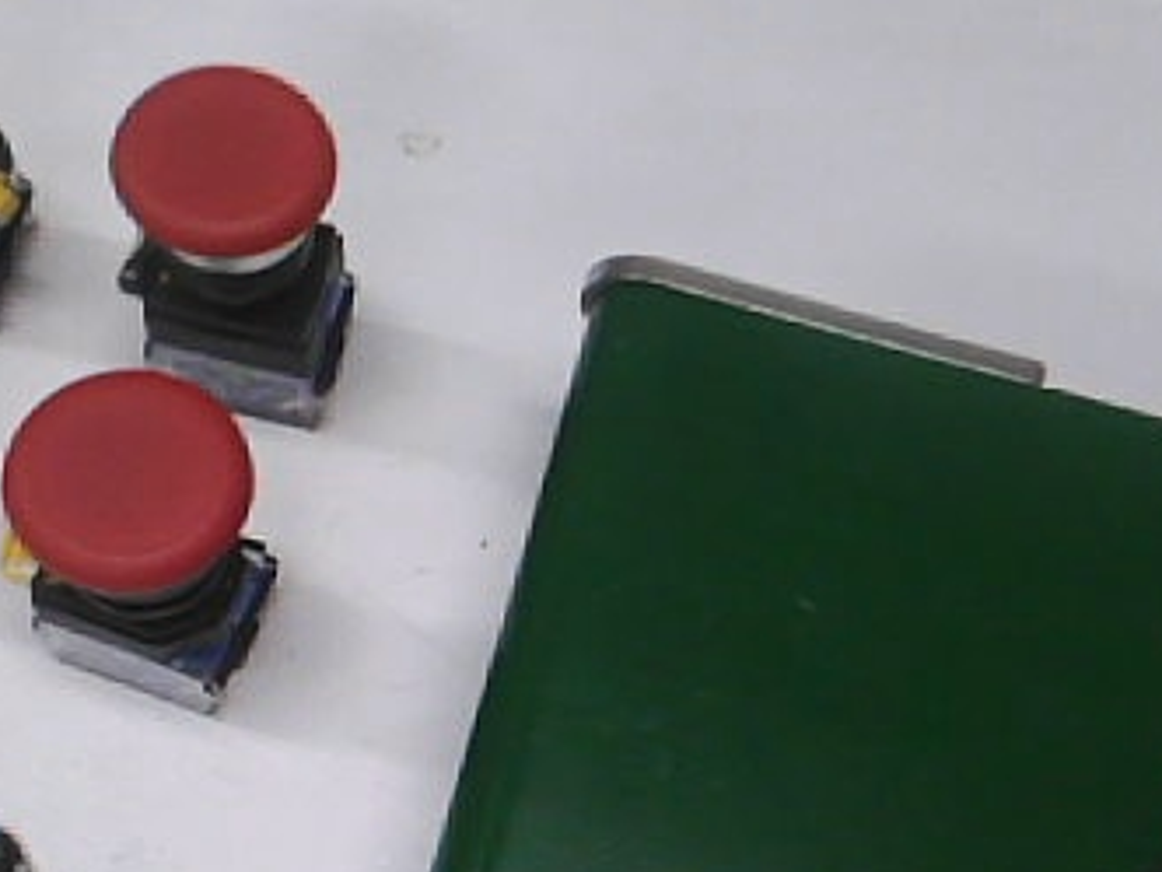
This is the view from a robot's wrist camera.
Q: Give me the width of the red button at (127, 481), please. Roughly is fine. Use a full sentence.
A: In reality, the red button at (127, 481) is 0.04 metres wide.
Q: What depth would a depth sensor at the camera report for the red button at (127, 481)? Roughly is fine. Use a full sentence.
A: In camera coordinates, the red button at (127, 481) has a depth of 0.27 metres.
